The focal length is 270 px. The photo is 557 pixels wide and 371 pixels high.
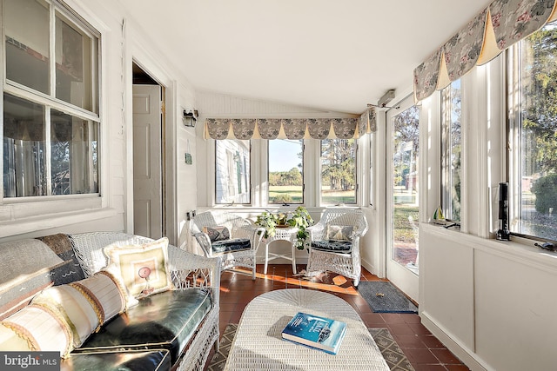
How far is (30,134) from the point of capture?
1.50m

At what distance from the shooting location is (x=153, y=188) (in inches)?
124

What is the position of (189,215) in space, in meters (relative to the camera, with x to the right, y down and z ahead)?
(-1.26, 0.43, 3.82)

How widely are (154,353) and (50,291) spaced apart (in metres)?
0.53

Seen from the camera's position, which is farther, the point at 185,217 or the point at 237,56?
the point at 185,217

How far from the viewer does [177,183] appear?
3375 mm

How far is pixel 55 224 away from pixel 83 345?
74 cm

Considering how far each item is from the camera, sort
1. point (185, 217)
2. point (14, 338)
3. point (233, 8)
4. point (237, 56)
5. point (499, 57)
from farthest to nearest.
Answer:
point (185, 217), point (237, 56), point (233, 8), point (499, 57), point (14, 338)

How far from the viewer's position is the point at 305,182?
4324mm

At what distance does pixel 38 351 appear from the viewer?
3.23 ft

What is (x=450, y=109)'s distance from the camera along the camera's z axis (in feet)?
7.43

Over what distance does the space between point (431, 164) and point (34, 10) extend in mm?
2989

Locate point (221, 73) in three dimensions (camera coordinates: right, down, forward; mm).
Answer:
(-713, -1404, 3379)

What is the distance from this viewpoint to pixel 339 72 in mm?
2848

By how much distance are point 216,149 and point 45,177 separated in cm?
288

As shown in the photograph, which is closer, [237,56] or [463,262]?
[463,262]

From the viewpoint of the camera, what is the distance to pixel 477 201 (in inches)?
71.9

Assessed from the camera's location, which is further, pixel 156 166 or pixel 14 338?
pixel 156 166

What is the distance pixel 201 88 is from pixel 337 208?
275 cm

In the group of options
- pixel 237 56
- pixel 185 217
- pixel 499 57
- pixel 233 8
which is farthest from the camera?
pixel 185 217

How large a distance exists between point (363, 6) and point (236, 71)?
72.2 inches

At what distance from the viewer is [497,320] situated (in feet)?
5.28

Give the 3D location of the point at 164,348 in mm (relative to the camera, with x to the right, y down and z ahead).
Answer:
(-527, 760, 1254)
